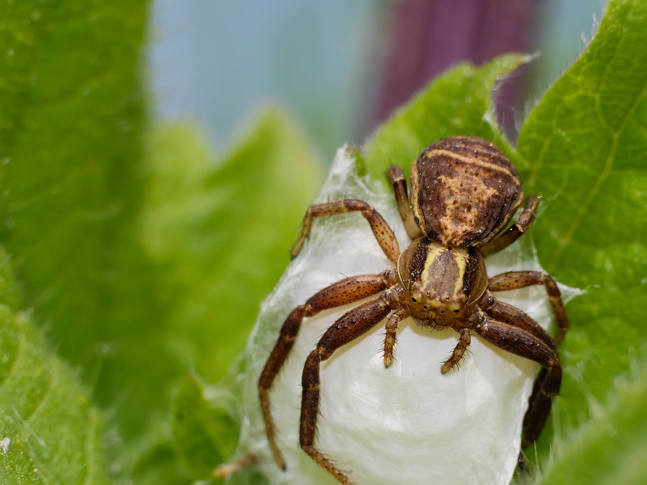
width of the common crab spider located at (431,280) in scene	1.1 centimetres
